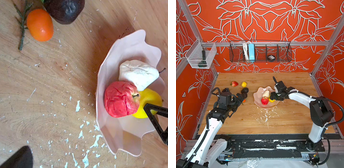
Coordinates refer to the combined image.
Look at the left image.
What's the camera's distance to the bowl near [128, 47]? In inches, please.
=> 14.3 in
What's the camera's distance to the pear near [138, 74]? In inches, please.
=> 13.4 in
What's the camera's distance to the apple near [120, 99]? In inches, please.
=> 12.5 in
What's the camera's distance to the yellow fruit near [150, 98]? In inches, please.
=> 14.3 in
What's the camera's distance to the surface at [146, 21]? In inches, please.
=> 17.9 in
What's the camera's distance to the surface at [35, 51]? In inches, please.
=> 10.4 in
